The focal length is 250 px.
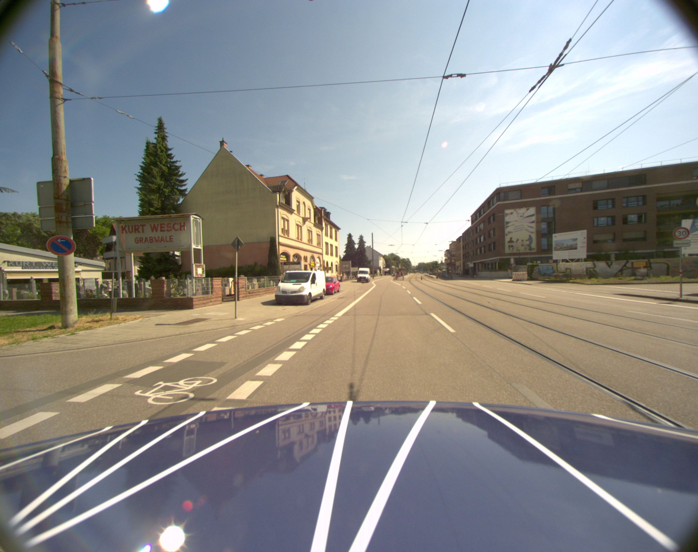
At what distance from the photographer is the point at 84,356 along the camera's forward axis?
5.45 m

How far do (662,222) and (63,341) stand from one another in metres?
67.6

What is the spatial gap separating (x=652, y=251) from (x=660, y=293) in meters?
39.6

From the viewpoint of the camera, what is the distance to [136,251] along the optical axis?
12522 millimetres

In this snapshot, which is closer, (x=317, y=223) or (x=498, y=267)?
(x=317, y=223)

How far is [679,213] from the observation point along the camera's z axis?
135 feet

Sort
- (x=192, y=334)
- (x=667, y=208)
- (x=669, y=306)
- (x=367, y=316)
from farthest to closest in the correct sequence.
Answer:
(x=667, y=208), (x=669, y=306), (x=367, y=316), (x=192, y=334)

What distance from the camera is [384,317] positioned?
31.7 feet

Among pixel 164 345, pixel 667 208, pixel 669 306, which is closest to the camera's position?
pixel 164 345

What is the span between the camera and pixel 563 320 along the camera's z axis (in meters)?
7.70

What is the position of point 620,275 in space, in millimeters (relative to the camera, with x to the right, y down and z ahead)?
(27082, -375, 24624)

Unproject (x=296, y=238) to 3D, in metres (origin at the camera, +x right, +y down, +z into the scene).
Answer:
(-6.85, -5.07, 31.11)

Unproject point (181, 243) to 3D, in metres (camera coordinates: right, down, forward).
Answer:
(-8.42, -1.73, 12.21)

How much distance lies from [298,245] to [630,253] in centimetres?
5210

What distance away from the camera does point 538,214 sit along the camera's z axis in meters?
45.2

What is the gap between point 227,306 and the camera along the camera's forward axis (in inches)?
513

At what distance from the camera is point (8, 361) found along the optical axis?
202 inches

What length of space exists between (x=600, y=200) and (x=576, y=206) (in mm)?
3644

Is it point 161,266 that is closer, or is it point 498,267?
point 161,266

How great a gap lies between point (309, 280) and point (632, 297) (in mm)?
17883

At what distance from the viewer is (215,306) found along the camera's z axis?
1253cm

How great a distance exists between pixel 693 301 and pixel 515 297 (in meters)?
6.57

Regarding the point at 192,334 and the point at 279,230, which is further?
the point at 279,230
